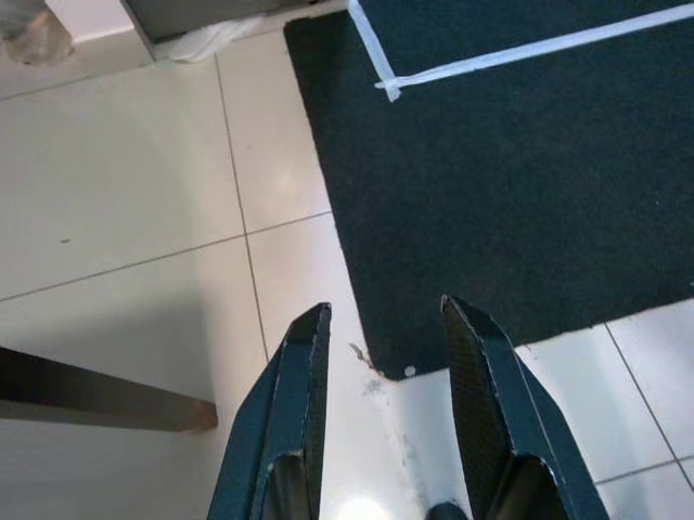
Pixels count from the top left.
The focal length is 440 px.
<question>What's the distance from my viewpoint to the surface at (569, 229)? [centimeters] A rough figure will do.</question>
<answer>78cm.</answer>
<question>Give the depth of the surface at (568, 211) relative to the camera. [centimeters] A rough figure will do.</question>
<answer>79cm.</answer>
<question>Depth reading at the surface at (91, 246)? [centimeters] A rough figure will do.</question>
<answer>85cm.</answer>
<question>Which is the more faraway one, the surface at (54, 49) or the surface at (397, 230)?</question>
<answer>The surface at (54, 49).</answer>
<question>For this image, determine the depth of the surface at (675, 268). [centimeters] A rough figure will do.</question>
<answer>73cm.</answer>
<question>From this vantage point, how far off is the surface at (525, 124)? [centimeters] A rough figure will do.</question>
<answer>88cm.</answer>
